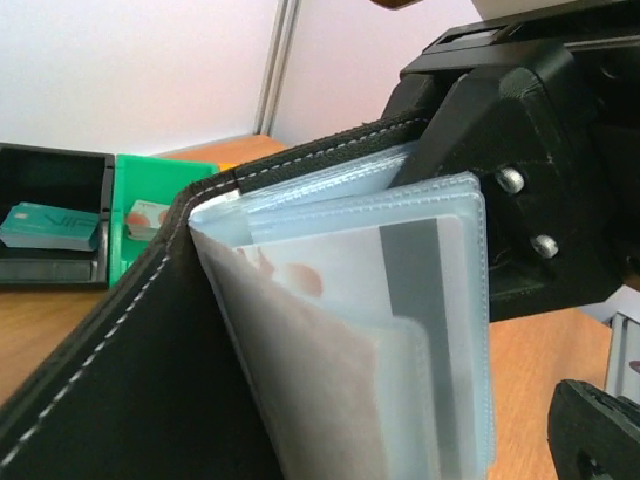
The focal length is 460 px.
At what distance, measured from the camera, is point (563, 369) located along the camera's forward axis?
1.828 ft

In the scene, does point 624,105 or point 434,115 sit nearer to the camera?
point 624,105

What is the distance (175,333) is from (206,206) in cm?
3.4

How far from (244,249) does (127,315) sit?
31mm

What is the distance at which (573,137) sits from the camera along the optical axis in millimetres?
99

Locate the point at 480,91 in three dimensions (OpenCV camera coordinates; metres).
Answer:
(0.035, -0.033, 0.100)

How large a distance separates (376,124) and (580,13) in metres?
0.051

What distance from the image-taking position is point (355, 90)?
0.813 metres

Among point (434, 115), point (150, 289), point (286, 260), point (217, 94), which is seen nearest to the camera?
point (150, 289)

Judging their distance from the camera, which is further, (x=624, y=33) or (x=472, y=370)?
(x=472, y=370)

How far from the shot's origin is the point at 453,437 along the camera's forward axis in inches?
4.58

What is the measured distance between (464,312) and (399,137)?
0.049m

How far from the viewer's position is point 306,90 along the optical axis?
874 millimetres

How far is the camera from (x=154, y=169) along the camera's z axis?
0.563 m

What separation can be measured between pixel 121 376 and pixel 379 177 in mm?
74

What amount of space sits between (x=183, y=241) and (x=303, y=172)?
0.036 m

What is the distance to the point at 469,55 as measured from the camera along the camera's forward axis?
4.68 inches

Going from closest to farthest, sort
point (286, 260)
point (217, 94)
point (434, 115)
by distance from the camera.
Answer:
point (286, 260), point (434, 115), point (217, 94)

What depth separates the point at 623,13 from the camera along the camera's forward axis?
0.292 feet

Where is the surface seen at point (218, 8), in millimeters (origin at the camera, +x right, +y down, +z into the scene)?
(-158, -360, 717)

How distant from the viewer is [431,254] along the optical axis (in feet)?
0.319

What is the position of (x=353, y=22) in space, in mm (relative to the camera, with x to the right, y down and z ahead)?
(57, -368, 775)
